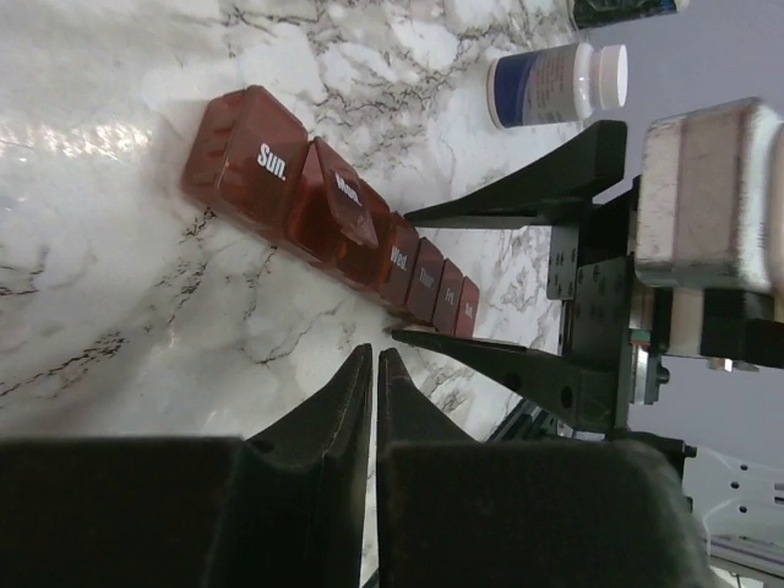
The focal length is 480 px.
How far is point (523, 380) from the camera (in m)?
0.193
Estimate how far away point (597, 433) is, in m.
0.162
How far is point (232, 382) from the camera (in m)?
0.175
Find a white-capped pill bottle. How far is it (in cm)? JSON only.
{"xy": [556, 86], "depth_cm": 31.8}
